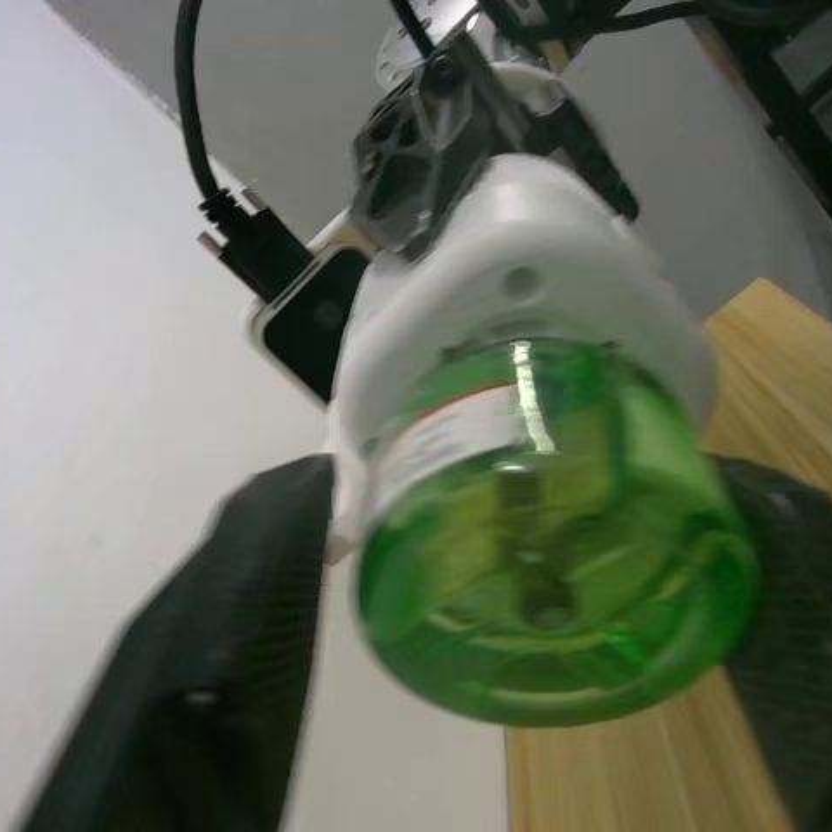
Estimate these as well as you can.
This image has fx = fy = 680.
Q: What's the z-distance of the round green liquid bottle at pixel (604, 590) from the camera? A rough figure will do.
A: The depth at the round green liquid bottle at pixel (604, 590) is 8 cm.
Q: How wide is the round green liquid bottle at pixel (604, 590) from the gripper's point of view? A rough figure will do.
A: The round green liquid bottle at pixel (604, 590) measures 4 cm across.
